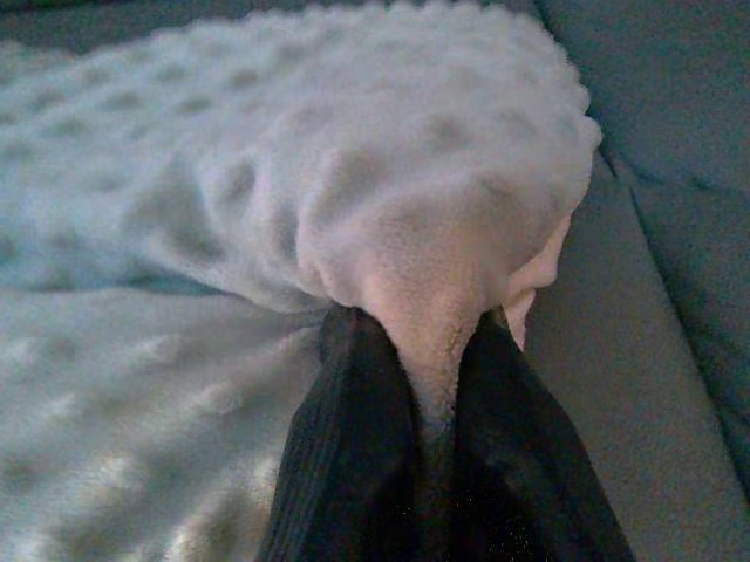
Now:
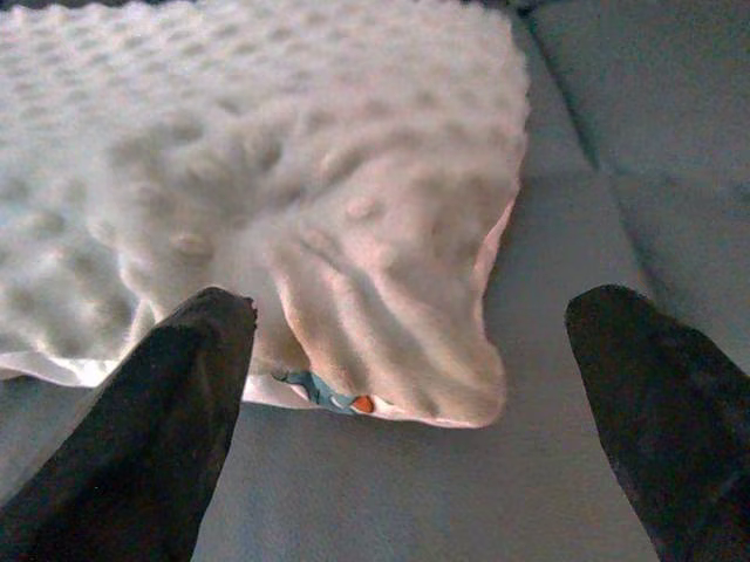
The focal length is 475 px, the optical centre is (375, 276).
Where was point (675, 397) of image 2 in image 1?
on the gripper
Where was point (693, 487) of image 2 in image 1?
on the gripper
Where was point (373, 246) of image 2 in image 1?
moved
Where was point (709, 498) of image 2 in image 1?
on the gripper
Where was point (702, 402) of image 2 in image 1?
on the gripper
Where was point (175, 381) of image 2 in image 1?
on the gripper
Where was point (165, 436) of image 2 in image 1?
on the gripper
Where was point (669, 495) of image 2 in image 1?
on the gripper
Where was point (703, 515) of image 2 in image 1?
on the gripper
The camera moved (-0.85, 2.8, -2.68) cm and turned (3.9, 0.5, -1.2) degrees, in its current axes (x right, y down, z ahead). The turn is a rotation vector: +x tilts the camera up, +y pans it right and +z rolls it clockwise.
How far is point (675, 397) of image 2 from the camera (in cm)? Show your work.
Match in image 1: it moves with the camera, so can't triangulate
Depth by eye ≈ 6.6 cm
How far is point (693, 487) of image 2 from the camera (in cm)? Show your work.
Match in image 1: it moves with the camera, so can't triangulate
Depth by eye ≈ 6.3 cm
